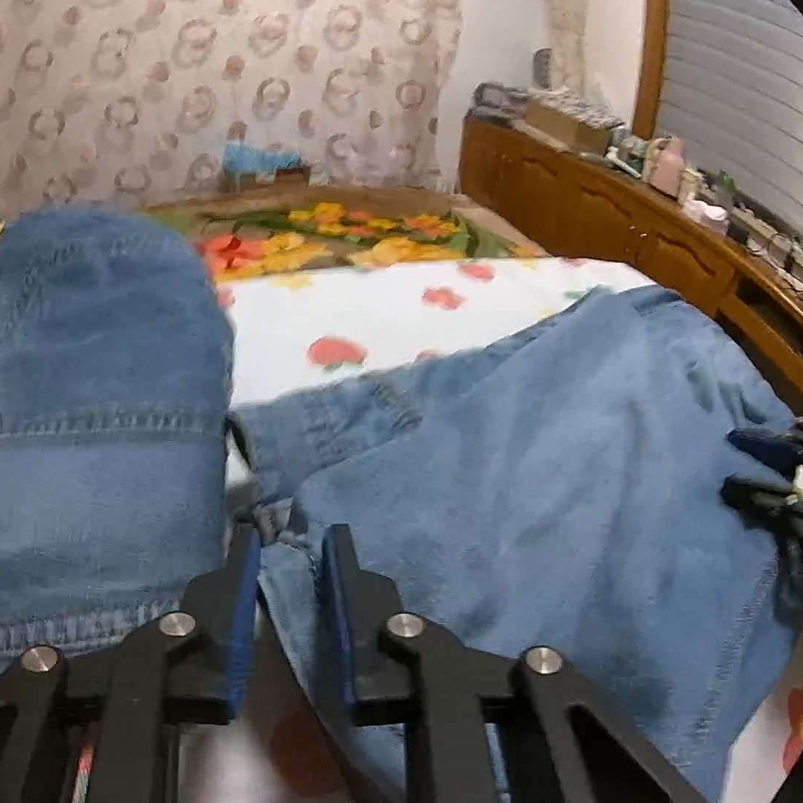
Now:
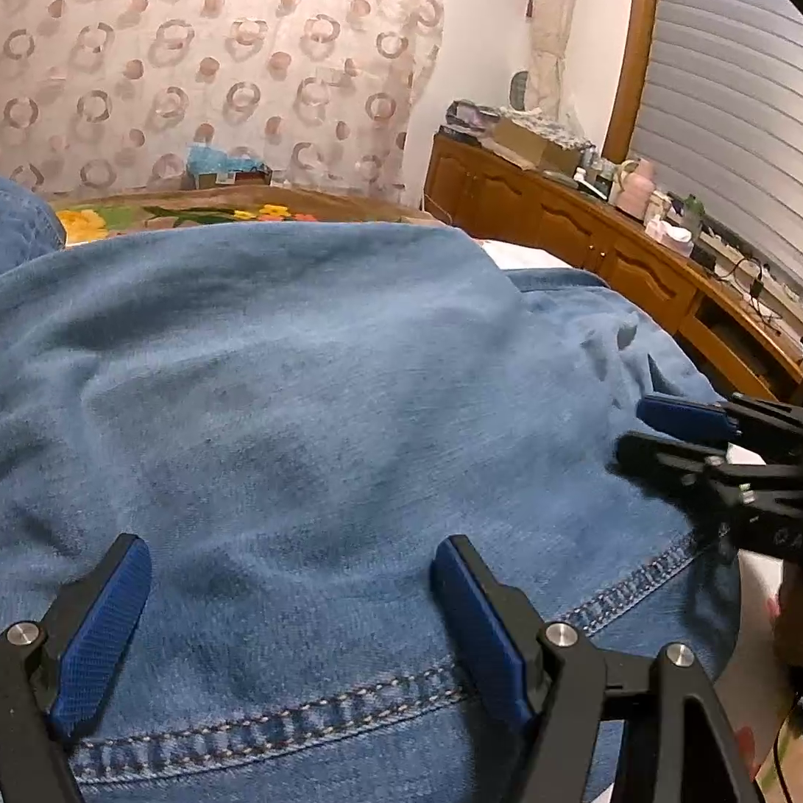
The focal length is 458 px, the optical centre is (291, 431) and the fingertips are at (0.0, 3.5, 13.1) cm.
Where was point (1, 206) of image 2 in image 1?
[173, 258]
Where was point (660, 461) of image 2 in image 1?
[755, 500]
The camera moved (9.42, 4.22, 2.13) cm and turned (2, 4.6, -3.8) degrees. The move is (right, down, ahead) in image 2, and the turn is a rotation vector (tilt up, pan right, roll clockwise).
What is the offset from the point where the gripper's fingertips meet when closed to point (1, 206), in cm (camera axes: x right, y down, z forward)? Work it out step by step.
Same point in image 1: (173, 258)
Lens distortion: too large to triangulate
Estimated depth ≈ 21.4 cm
Right of the camera ≈ -17.8 cm
Down from the camera ≈ -13.9 cm
Offset = (right, down, depth) - fingertips = (-17.8, -13.9, 21.4) - (0.0, 3.5, 13.1) = (-17.8, -17.4, 8.3) cm
Is that point where the fingertips would close? no
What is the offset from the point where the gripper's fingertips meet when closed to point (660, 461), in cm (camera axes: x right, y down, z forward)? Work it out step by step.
Same point in image 1: (755, 500)
Lens distortion: too large to triangulate
Estimated depth ≈ 13.9 cm
Right of the camera ≈ 14.8 cm
Down from the camera ≈ 1.2 cm
Offset = (right, down, depth) - fingertips = (14.8, 1.2, 13.9) - (0.0, 3.5, 13.1) = (14.8, -2.3, 0.8) cm
Is that point where the fingertips would close? no
